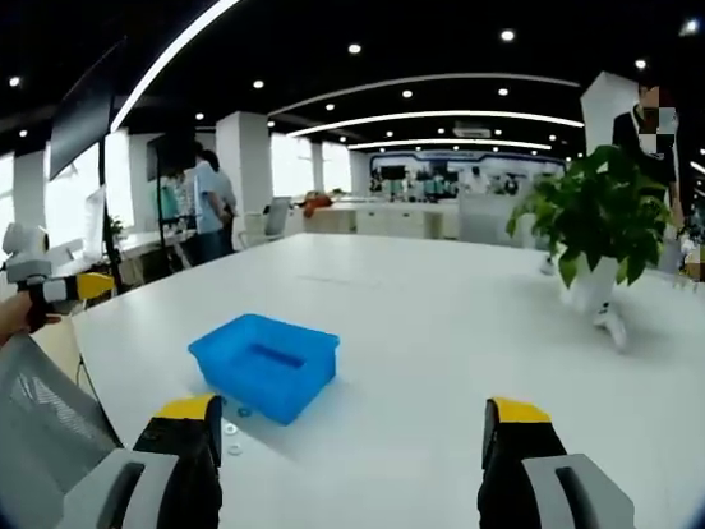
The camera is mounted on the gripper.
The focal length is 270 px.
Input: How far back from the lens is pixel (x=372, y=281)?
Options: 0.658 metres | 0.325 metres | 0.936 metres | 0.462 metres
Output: 0.658 metres
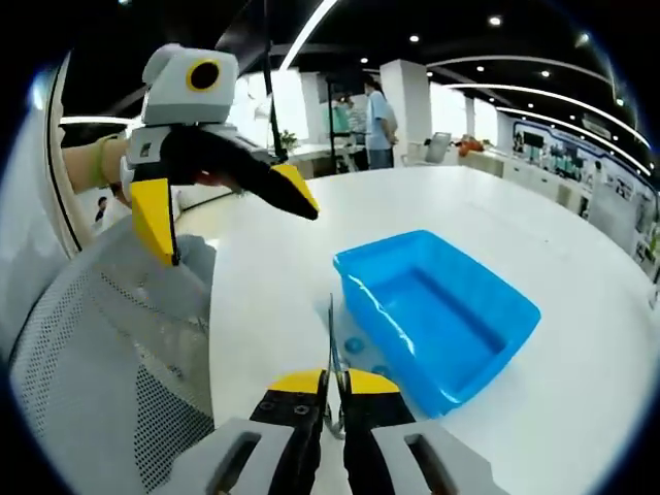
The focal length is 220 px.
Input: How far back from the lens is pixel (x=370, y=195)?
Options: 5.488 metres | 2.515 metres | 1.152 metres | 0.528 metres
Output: 0.528 metres
